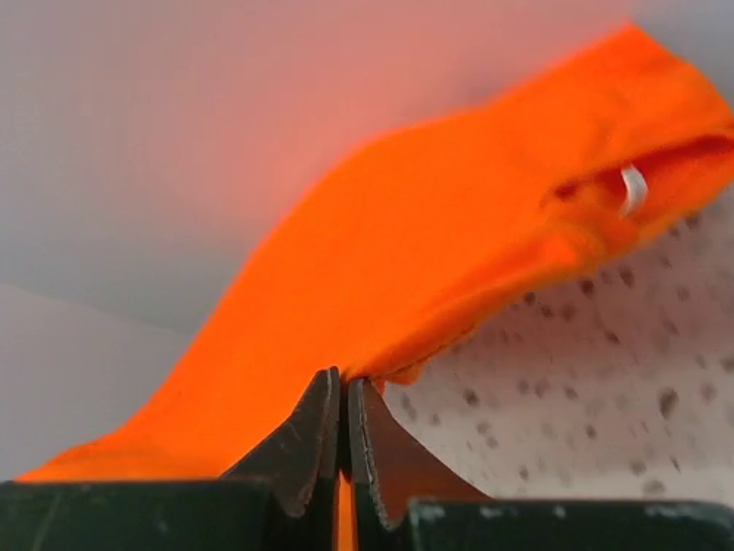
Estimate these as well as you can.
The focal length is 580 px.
Prompt: The spot at pixel [473, 459] and the spot at pixel [282, 138]: distance?
(A) 70.2 cm
(B) 38.8 cm
Response: (B) 38.8 cm

Prompt: Please estimate how far the spot at pixel [455, 356] lies from the spot at pixel [137, 376].
(A) 55.8 cm
(B) 82.8 cm
Response: (A) 55.8 cm

Prompt: Which object, the spot at pixel [297, 137] or the spot at pixel [455, 356], has more distance to the camera?
(A) the spot at pixel [455, 356]
(B) the spot at pixel [297, 137]
Response: (A) the spot at pixel [455, 356]

Prompt: what depth is the spot at pixel [282, 138] at
(A) 13.5 cm
(B) 6.7 cm
(C) 54.9 cm
(D) 27.2 cm
Response: (C) 54.9 cm

